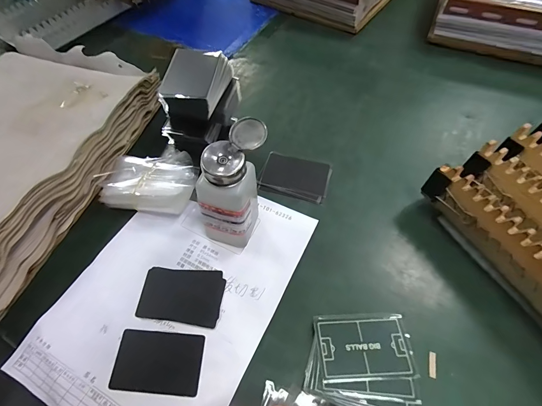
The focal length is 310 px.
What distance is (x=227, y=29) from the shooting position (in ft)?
2.114

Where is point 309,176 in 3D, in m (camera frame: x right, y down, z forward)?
(0.051, -0.036, 0.427)

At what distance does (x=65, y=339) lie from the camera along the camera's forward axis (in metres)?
0.297

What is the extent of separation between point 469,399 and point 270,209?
26.6 centimetres

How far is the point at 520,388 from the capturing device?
0.974 ft

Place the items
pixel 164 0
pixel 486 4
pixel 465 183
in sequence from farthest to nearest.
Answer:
pixel 164 0 > pixel 486 4 > pixel 465 183

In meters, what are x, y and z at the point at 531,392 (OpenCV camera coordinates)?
(0.231, 0.170, 0.295)

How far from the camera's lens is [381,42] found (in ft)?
1.973

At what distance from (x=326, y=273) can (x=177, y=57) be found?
314mm

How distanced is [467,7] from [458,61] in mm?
81

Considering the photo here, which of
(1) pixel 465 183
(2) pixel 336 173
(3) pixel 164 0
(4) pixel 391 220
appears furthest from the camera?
(3) pixel 164 0

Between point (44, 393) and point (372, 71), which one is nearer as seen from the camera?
point (44, 393)

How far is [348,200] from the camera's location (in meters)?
0.407

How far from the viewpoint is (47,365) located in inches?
11.23

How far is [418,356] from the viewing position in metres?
0.310

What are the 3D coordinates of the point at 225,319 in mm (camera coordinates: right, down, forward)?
(-48, 122, 322)

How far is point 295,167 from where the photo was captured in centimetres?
43.3

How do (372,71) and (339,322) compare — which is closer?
(339,322)

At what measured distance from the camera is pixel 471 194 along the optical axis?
13.13 inches

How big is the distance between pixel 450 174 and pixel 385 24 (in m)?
0.432

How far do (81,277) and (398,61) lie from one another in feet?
1.959

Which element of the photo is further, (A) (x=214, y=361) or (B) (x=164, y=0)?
(B) (x=164, y=0)

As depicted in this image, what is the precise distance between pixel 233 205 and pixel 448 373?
0.840 feet
